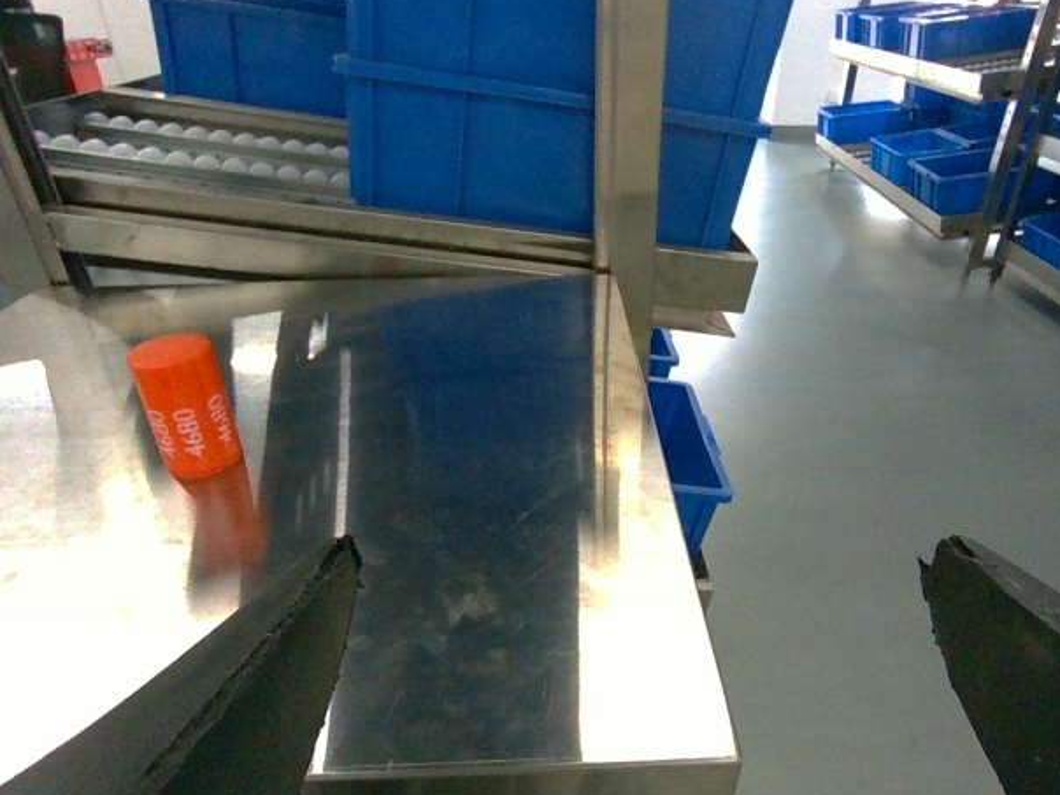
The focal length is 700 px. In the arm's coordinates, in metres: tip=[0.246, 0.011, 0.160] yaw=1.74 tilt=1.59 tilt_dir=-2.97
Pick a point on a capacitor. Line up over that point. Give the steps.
Capacitor: pixel (188, 404)
Where the gripper would land: below the image
Offset right in the image ≈ -0.247 m
Offset up in the image ≈ 0.286 m
Image right, in the arm's axes = (cos(yaw), sin(yaw)) = (cos(1.74), sin(1.74)) = (-0.168, 0.986)
Image up, in the arm's axes = (-sin(yaw), cos(yaw)) = (-0.986, -0.168)
Move = offset right × image right + offset up × image up = -0.247 × (-0.168, 0.986) + 0.286 × (-0.986, -0.168) = (-0.240, -0.292) m
New position = tip + move = (0.246, 0.011) + (-0.240, -0.292) = (0.006, -0.281) m
Distance to move = √((-0.240)² + (-0.292)²) = 0.378 m
Lined up before the move (within 0.02 m)? 0.378 ≥ 0.02, so no
